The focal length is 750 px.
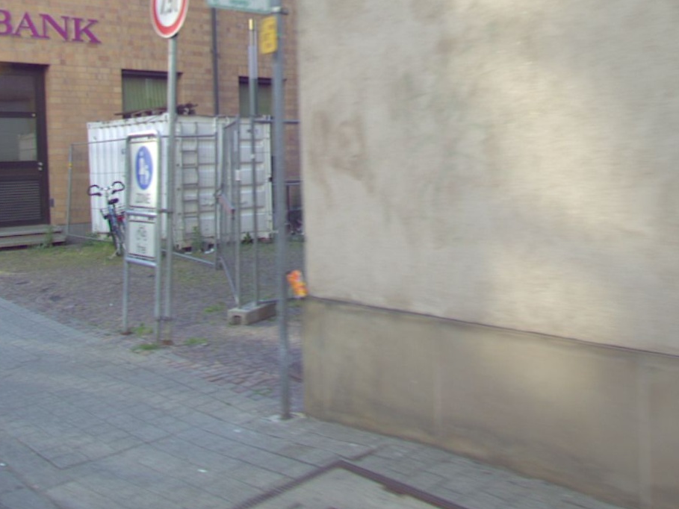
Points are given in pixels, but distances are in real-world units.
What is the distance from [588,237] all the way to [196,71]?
48.1ft

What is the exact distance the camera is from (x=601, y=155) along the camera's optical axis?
3056 mm

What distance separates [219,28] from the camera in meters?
16.9

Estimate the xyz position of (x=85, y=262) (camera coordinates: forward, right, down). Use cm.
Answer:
(1276, -435, 12)

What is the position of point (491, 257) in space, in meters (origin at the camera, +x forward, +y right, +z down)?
(3.50, 0.70, 0.01)

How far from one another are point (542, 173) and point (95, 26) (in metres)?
13.7

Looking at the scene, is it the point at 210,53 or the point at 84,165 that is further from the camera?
the point at 210,53

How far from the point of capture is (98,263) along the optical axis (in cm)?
1252

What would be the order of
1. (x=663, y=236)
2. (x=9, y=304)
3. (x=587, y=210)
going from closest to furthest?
1. (x=663, y=236)
2. (x=587, y=210)
3. (x=9, y=304)

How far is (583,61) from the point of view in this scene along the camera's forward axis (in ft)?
9.96

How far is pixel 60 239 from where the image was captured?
14.8 meters

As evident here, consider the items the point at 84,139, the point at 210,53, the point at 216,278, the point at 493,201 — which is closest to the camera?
the point at 493,201

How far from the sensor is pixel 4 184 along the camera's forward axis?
14.4m

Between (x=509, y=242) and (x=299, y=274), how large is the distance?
278 inches

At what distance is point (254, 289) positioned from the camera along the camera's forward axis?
9.11m

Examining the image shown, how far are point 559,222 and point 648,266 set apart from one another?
40 centimetres

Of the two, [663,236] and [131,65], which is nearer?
[663,236]

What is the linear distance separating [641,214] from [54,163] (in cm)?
1373

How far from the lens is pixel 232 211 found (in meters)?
8.60

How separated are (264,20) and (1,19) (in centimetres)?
1171

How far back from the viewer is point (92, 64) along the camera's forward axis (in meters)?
14.9

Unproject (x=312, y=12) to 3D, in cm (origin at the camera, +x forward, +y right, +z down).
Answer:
(414, -16, -134)

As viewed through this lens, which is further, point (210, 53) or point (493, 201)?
point (210, 53)
